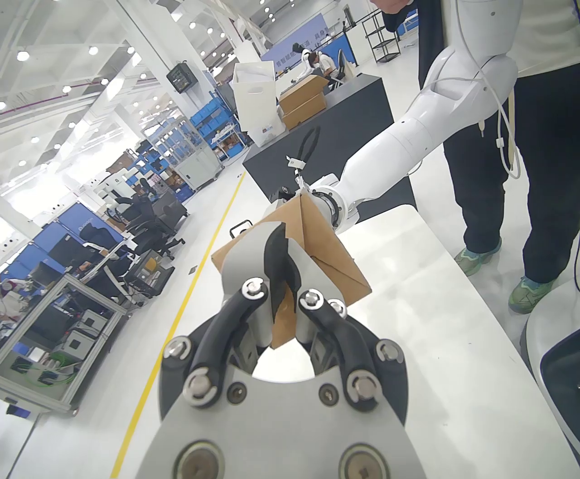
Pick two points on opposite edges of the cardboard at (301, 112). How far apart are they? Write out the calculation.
Actual size ≈ 21.3 cm
Endpoints: (284, 123), (325, 99)
Size in the image = √((325 − 284)² + (123 − 99)²) = 48 px
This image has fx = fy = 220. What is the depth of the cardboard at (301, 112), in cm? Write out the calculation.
Distance = focal length × actual size ÷ size in the image = 220 × 21.3 ÷ 48 = 97.6 cm
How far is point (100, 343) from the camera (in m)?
2.339
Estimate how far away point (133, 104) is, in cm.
637.3
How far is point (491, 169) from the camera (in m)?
0.681
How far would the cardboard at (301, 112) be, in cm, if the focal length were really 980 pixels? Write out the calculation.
Distance = focal length × actual size ÷ size in the image = 980 × 21.3 ÷ 48 = 434.9 cm
